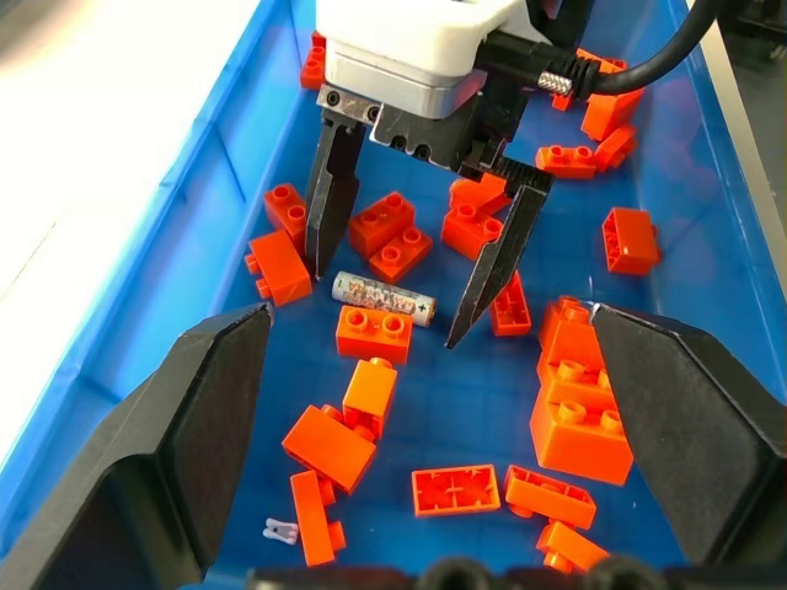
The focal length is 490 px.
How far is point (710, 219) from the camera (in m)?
0.192
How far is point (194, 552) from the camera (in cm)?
6.6
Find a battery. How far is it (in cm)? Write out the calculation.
Location: (353, 289)
Edges: (333, 283), (433, 314)
Size in pixels = √((433 - 333)² + (314 - 283)²) = 105 px
Actual size ≈ 4.5 cm
Distance = focal length × actual size / size in pixels = 490 × 4.5 / 105 = 21.0 cm
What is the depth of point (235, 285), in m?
0.219
